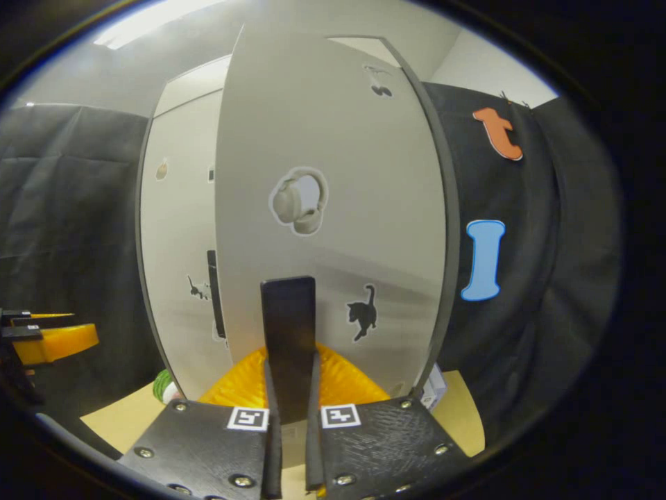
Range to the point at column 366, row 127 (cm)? Approximately 15.9 centimetres.
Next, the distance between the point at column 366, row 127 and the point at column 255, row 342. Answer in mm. Approximately 207 millimetres.
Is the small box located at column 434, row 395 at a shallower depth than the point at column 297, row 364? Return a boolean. False
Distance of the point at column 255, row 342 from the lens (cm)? Approximately 13.4 centimetres.
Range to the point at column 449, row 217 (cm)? Approximately 19.8 centimetres.
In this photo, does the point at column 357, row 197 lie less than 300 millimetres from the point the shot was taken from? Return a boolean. True
